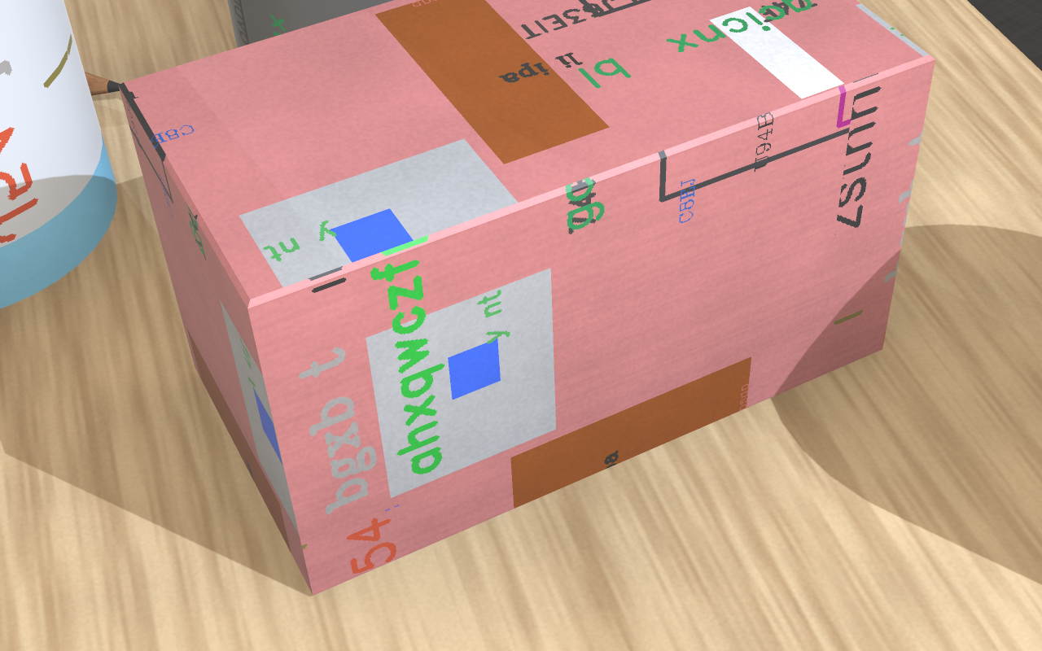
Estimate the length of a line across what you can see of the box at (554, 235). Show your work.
True size: about 14.1 cm
Endpoints: (189, 347), (923, 124)
Apparent size = sqrt((923 - 189)^2 + (347 - 124)^2) = 767 px
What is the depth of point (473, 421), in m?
0.248
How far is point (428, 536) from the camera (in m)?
0.261
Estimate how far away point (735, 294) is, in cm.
26.0
